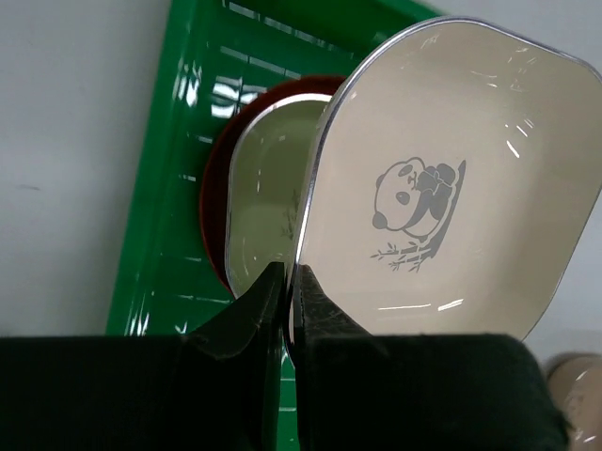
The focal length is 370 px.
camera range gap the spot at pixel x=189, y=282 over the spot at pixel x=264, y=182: 37 mm
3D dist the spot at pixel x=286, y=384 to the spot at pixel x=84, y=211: 190 mm
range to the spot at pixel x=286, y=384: 288 mm
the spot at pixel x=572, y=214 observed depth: 189 mm
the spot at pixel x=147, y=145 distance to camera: 175 mm
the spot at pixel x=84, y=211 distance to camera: 221 mm
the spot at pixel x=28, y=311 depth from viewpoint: 222 mm
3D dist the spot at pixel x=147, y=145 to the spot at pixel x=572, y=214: 217 mm
